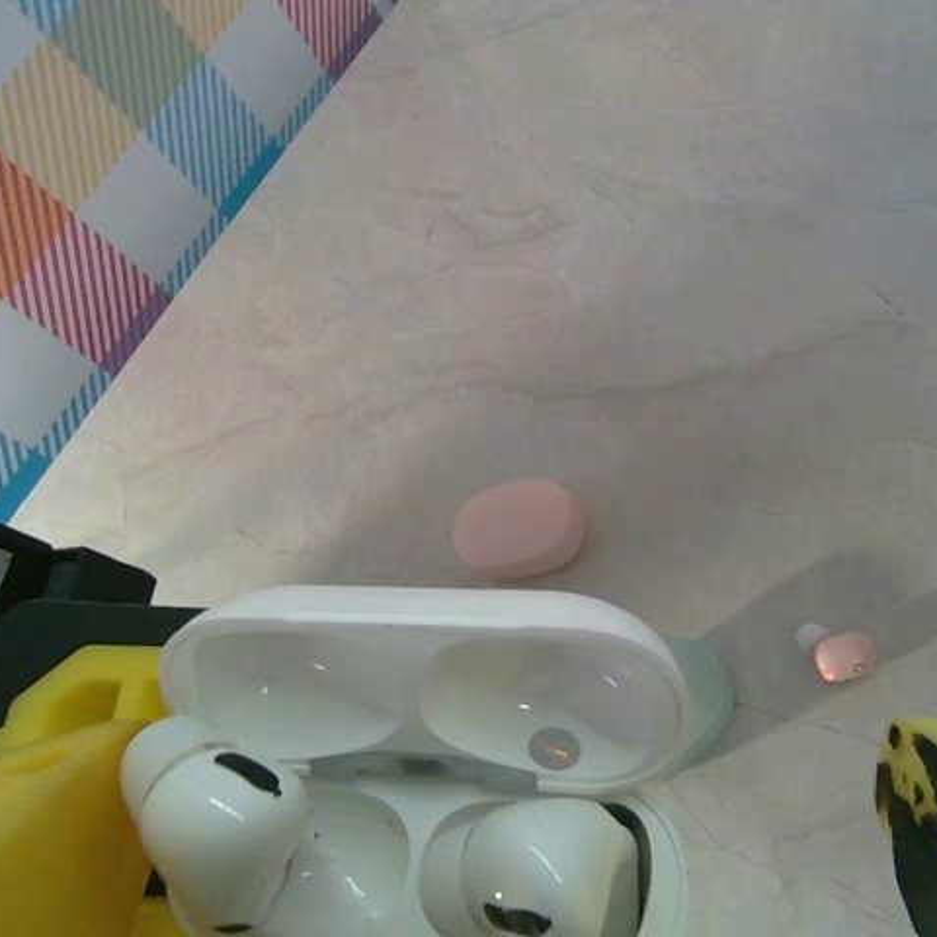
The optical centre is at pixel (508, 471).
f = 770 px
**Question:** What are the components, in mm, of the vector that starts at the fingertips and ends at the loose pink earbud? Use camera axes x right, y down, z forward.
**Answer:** (118, 31, 180)

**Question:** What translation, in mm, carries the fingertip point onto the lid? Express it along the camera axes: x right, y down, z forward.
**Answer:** (-12, -10, -4)

